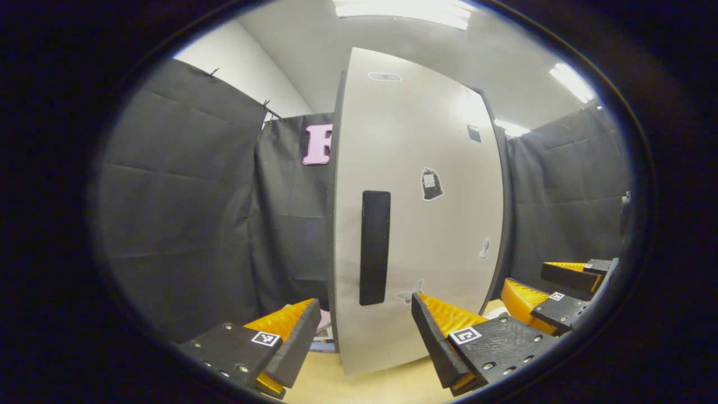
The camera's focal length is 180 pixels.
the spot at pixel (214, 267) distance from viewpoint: 62.4 cm
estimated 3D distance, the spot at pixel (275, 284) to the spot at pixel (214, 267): 37.8 cm
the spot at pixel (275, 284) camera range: 86.5 cm
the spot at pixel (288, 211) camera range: 93.6 cm
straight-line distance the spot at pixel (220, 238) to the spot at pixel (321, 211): 58.2 cm
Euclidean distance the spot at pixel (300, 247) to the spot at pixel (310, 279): 20.5 cm
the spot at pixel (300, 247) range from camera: 90.0 cm
